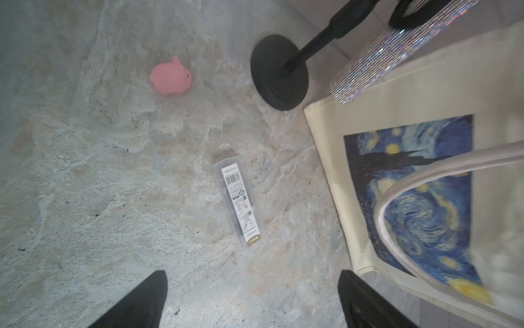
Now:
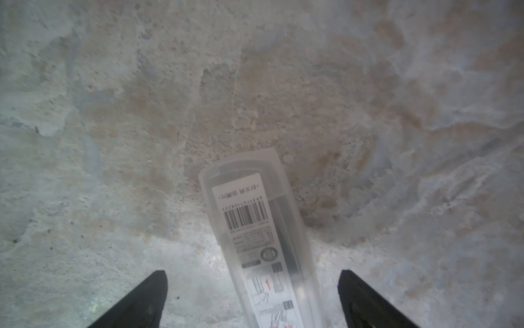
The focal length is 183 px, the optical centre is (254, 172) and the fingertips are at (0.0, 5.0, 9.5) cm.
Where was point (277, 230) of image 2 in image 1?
[243, 183]
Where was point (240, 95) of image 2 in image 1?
[223, 138]
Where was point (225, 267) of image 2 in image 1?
[220, 210]
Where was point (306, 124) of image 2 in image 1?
[245, 149]
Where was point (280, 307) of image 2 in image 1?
[247, 214]
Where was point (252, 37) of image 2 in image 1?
[226, 120]
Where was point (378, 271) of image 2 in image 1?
[275, 202]
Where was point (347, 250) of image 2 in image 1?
[264, 195]
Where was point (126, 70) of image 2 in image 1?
[178, 126]
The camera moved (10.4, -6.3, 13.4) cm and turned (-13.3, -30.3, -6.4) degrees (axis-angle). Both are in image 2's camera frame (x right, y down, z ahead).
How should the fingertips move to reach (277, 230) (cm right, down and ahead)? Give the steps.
Same point in image 1: (243, 183)
Lens distortion: small
With the camera's turn undone = (243, 183) rotated by (13.3, 30.3, 6.4) degrees = (349, 143)
Disparity in y = 143 - 230 = -87 px
Pixels from centre = 143 - 172 = -29 px
Depth = (focal length · move down - pixels from centre · move ahead) / disparity = (183 · (-6.3) - (-29) · 13.4) / (-87) = (-1152.9 - (-388.6)) / (-87) = -764.3 / (-87) = 8.8 cm
Right of the camera ≈ 1.1 cm
Down from the camera ≈ 2.6 cm
From the fingertips = (right, down, depth) - fingertips = (1.1, 2.6, 8.8) - (0.0, 5.0, 9.5) = (1.1, -2.4, -0.7) cm
Would closing now pinch that exact spot? no
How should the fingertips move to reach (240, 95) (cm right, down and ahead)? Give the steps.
Same point in image 1: (223, 138)
Lens distortion: small
With the camera's turn undone = (223, 138) rotated by (13.3, 30.3, 6.4) degrees = (332, 89)
Disparity in x = 332 - 240 = 92 px
Pixels from centre = 332 - 254 = 78 px
Depth = (focal length · move right - pixels from centre · move ahead) / disparity = (183 · 10.4 - 78 · 13.4) / 92 = (1903.2 - 1045.2) / 92 = 858 / 92 = 9.3 cm
Right of the camera ≈ -0.7 cm
Down from the camera ≈ -3.6 cm
From the fingertips = (right, down, depth) - fingertips = (-0.7, -3.6, 9.3) - (0.0, 5.0, 9.5) = (-0.7, -8.6, -0.2) cm
Would closing now pinch that exact spot? no
